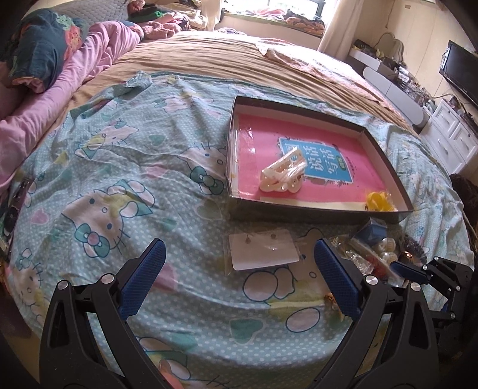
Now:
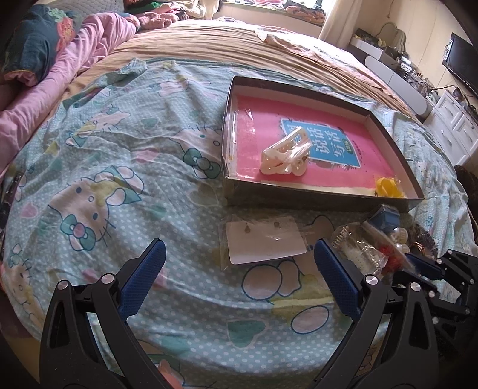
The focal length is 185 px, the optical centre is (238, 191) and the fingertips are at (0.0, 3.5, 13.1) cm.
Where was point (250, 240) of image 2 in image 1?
[250, 249]
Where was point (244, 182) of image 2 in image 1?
[246, 200]
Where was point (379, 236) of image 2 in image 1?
[363, 249]
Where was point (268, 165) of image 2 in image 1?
[267, 183]
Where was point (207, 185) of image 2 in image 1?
[212, 200]
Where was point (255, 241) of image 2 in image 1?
[254, 251]
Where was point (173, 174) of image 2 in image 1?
[181, 190]
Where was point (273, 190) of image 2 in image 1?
[270, 206]
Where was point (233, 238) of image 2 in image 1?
[235, 248]
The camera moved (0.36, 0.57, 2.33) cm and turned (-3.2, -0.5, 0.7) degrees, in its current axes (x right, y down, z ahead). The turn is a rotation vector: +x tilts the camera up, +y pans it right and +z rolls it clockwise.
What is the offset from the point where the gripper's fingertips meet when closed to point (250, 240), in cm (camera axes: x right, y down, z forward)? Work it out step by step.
In image 1: (250, 249)
Lens distortion: small
Corrected for the turn = (250, 249) rotated by (3.2, 0.5, -0.7) degrees = (252, 238)
Shift in x = 252 - 250 = 2 px, too small to triangulate
Estimated depth ≈ 14.6 cm
Right of the camera = (x - centre x) · depth / focal length = (250 - 238) · 14.6 / 185 = 0.9 cm
Down from the camera = (y - centre y) · depth / focal length = (240 - 191) · 14.6 / 185 = 3.9 cm
From the fingertips = (right, down, depth) - fingertips = (0.9, 3.9, 14.6) - (0.0, 3.5, 13.1) = (0.9, 0.4, 1.5) cm
Would closing now pinch that exact spot? maybe
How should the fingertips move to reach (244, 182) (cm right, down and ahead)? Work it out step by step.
In image 1: (246, 200)
Lens distortion: small
Corrected for the turn = (246, 200) rotated by (3.2, 0.5, -0.7) degrees = (248, 190)
Shift in y = 190 - 182 = 8 px, too small to triangulate
Estimated depth ≈ 14.2 cm
Right of the camera = (x - centre x) · depth / focal length = (244 - 238) · 14.2 / 185 = 0.5 cm
Down from the camera = (y - centre y) · depth / focal length = (182 - 191) · 14.2 / 185 = -0.7 cm
From the fingertips = (right, down, depth) - fingertips = (0.5, -0.7, 14.2) - (0.0, 3.5, 13.1) = (0.5, -4.2, 1.1) cm
Would closing now pinch that exact spot? no
